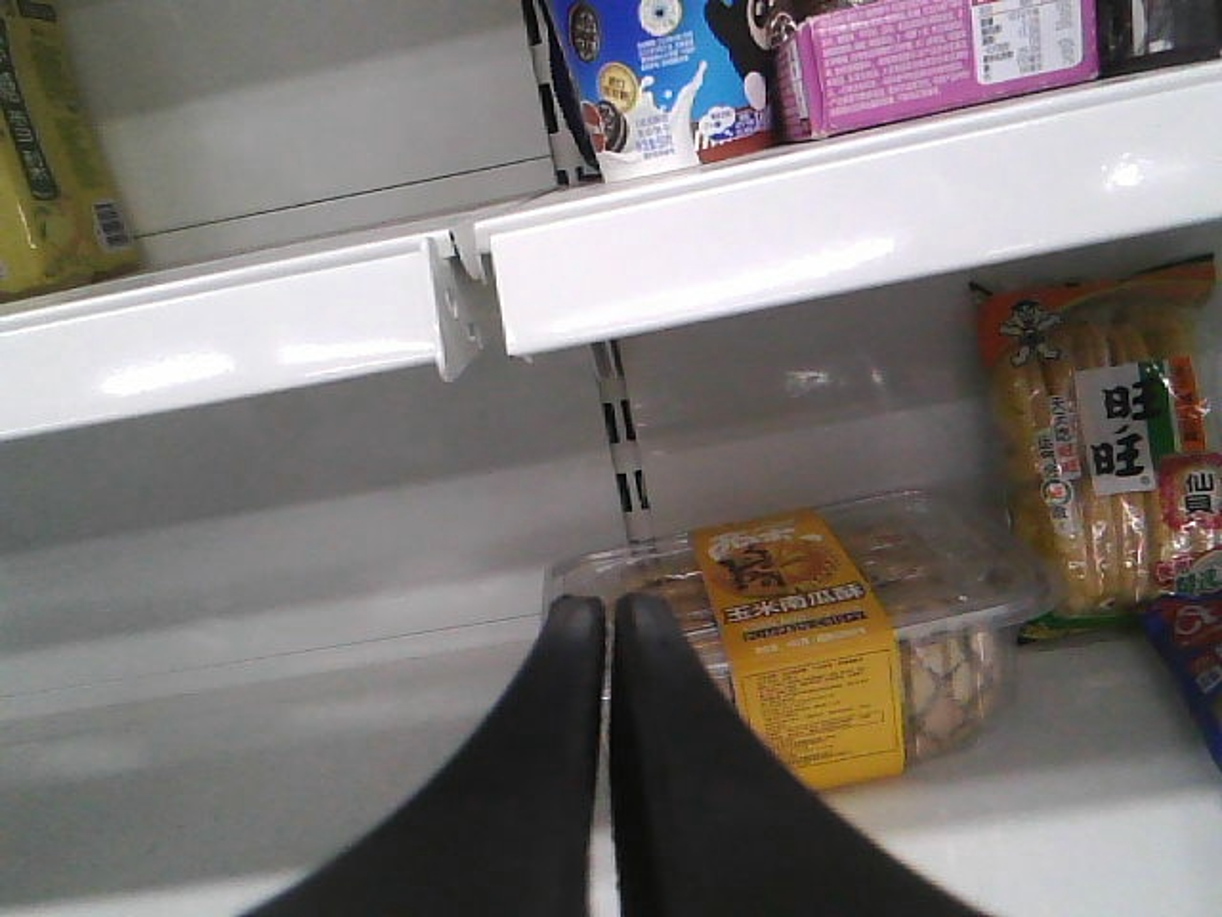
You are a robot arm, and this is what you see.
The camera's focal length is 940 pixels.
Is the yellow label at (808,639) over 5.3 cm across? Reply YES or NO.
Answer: YES.
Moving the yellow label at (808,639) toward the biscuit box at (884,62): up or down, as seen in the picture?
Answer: Up.
